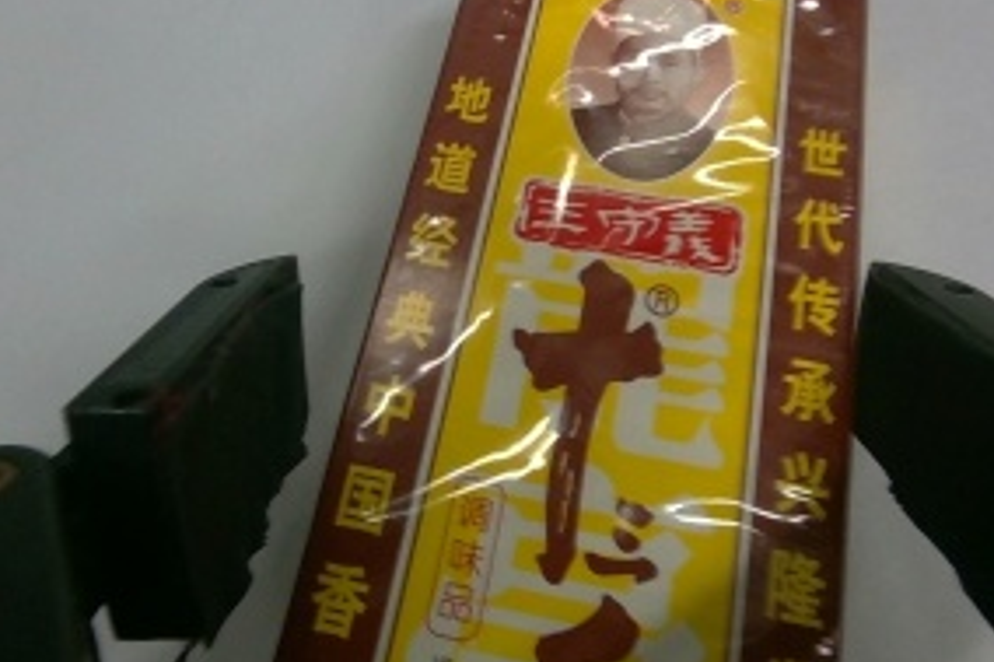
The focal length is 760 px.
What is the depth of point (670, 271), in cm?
9.3
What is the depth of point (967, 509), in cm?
7.2
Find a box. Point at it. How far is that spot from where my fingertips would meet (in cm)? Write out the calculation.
Where the fingertips would meet: at (572, 331), depth ≈ 11.4 cm
Box: at (575, 544), depth ≈ 8.2 cm
Ahead = object depth − fingertip depth = 8.2 − 11.4 = -3.2 cm
Right of the fingertips ≈ -0.2 cm
Down from the fingertips ≈ 2.1 cm
Distance = √(ahead² + right² + down²) = √((-3.2)² + (-0.2)² + 2.1²) = 3.8 cm
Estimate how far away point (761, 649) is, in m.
0.078
